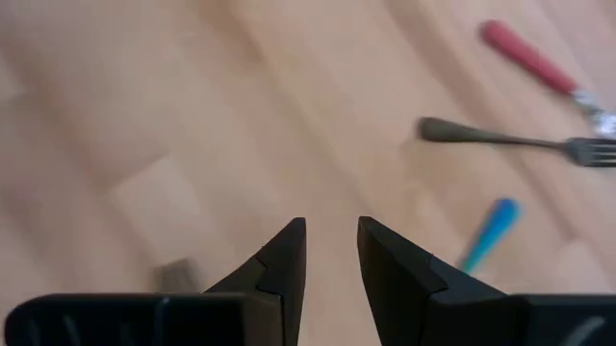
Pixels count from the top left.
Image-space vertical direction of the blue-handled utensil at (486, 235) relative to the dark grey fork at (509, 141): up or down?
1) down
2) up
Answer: 1
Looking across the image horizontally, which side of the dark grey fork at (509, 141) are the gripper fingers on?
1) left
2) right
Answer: 1
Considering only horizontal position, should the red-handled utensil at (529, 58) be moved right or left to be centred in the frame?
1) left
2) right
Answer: 1
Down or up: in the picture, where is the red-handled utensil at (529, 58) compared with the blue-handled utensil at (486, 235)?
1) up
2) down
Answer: 1
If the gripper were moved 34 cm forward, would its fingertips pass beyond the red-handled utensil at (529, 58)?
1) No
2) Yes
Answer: 2
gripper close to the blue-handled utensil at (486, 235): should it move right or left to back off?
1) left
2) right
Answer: 1
